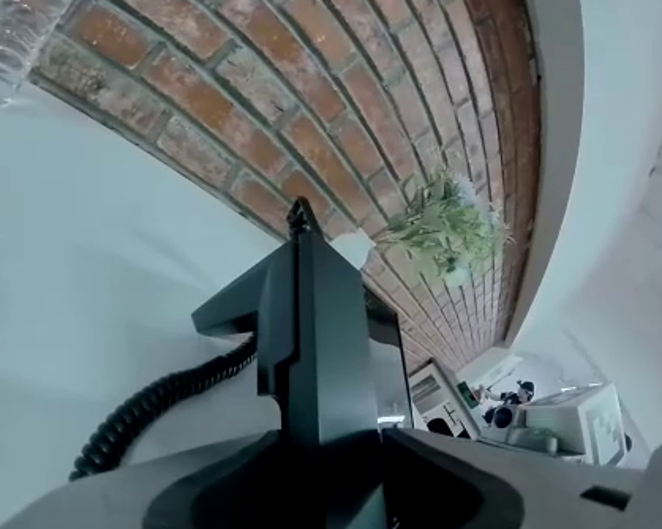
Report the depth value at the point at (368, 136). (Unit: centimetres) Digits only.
39.6
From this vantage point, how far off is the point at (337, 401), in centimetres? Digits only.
8.7
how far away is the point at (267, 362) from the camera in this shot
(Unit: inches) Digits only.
3.8
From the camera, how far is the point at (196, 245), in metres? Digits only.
0.226
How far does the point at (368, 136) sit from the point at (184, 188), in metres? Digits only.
0.298
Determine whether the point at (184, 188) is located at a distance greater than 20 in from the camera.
no
